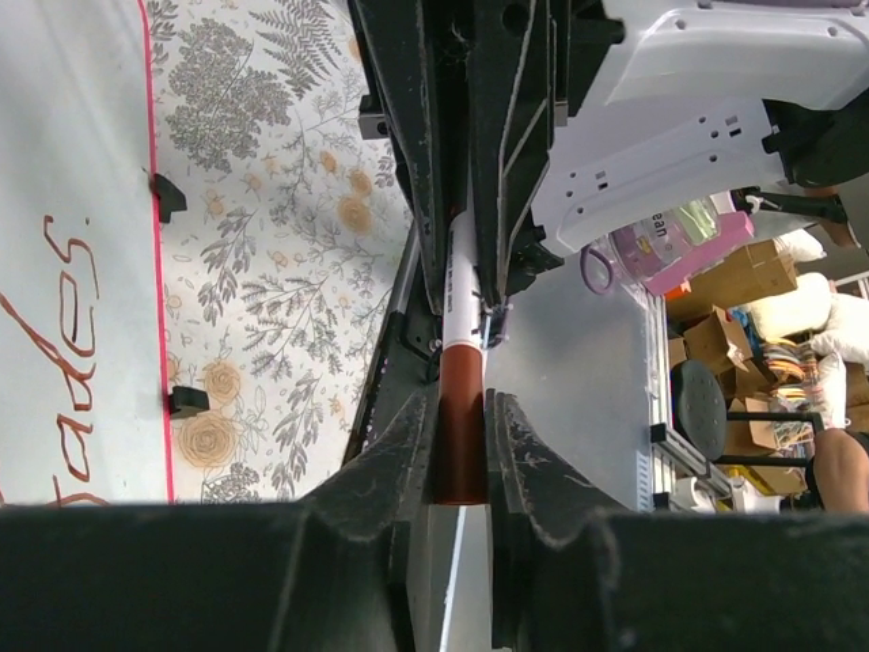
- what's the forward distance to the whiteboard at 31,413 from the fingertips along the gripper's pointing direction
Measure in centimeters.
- 4.0 cm
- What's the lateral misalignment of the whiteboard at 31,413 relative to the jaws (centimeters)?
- 17.4 cm to the left
